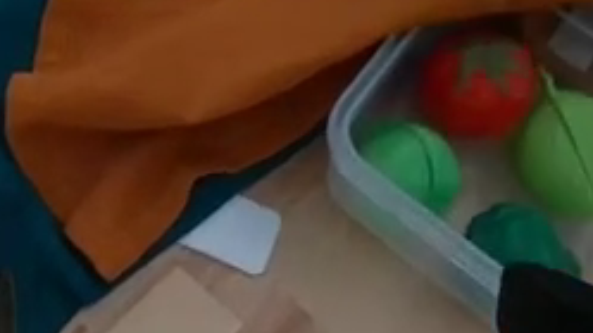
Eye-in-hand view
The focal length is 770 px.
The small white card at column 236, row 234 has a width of 1.3 inches.
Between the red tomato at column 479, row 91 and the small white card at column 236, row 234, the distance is 5.4 inches.
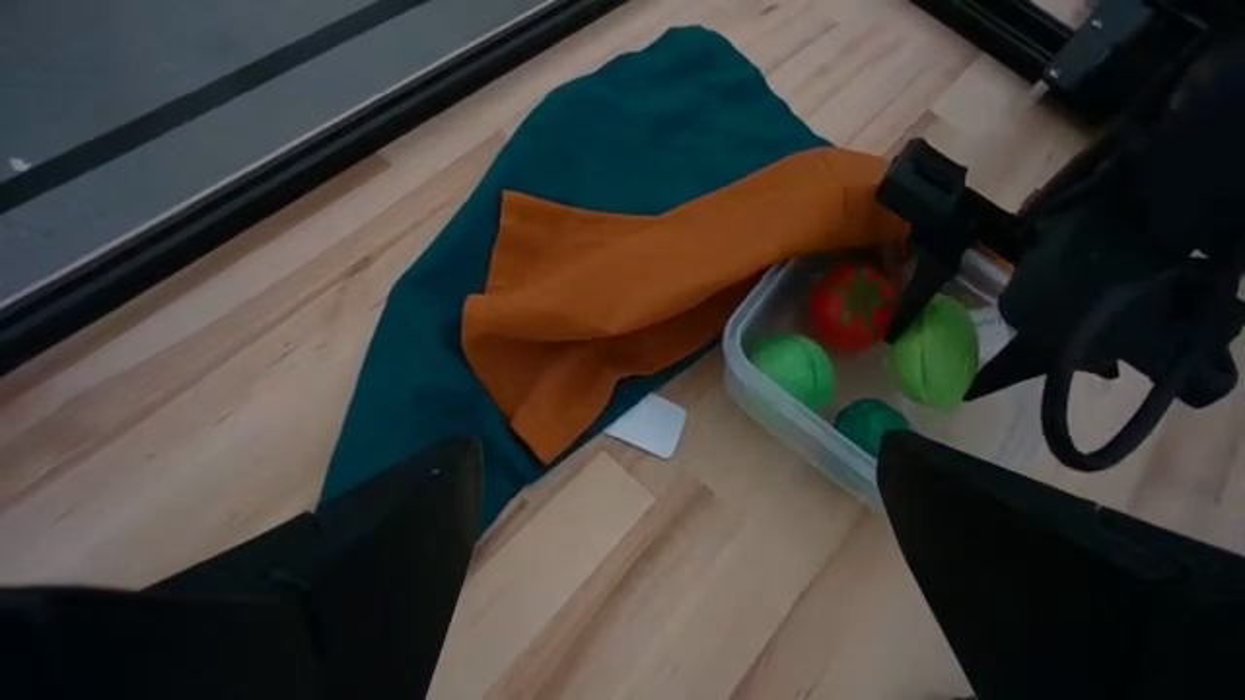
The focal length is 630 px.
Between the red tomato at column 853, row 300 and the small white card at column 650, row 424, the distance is 5.6 inches.
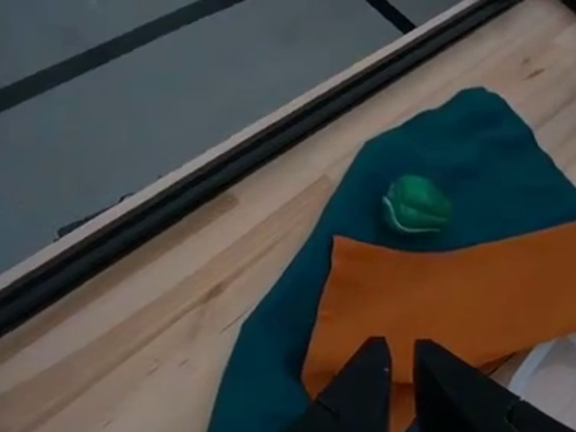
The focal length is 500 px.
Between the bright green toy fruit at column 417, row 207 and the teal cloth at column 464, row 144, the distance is 4.7 inches.
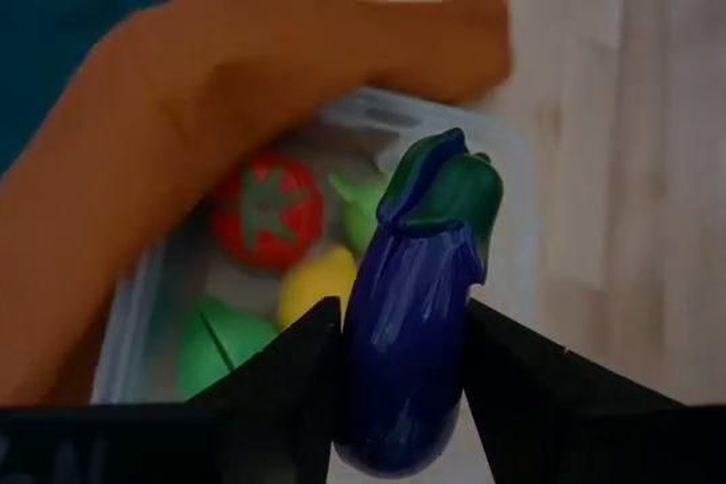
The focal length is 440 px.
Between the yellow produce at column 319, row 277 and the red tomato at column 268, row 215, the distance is 1.4 inches.
